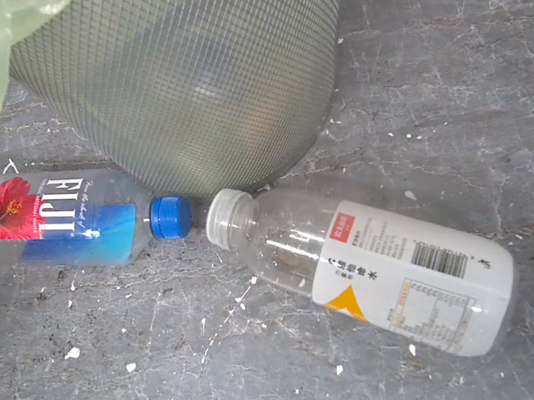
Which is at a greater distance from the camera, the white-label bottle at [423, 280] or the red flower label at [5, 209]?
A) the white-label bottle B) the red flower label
B
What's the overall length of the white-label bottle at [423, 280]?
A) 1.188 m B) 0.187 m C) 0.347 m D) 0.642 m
B
